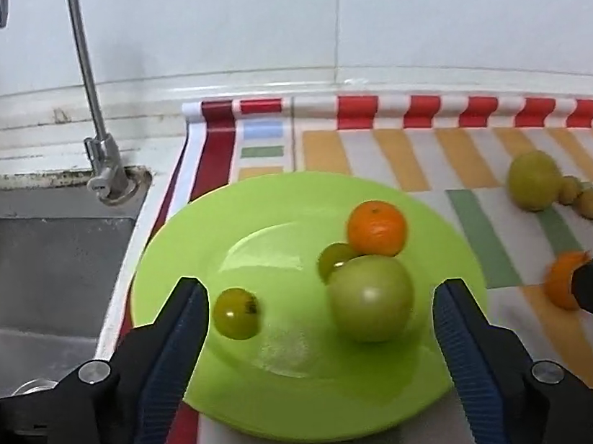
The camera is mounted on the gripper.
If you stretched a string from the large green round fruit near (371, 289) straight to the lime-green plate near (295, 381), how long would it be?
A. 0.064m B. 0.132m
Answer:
A
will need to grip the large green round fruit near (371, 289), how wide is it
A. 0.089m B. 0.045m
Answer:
B
